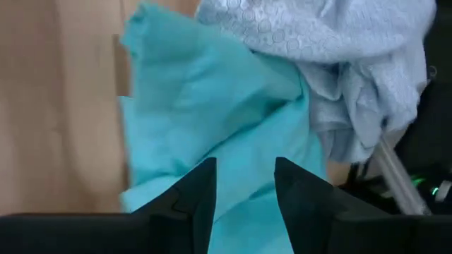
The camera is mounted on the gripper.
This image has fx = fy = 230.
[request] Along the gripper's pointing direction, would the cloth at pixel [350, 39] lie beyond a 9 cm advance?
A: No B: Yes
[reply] A
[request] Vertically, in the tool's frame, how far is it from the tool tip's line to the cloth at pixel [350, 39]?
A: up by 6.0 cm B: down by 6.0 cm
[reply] A
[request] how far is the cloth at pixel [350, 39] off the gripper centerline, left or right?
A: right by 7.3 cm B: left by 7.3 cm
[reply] A
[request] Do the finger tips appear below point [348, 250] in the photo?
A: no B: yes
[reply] A
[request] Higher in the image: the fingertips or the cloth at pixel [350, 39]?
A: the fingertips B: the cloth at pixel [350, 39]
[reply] B
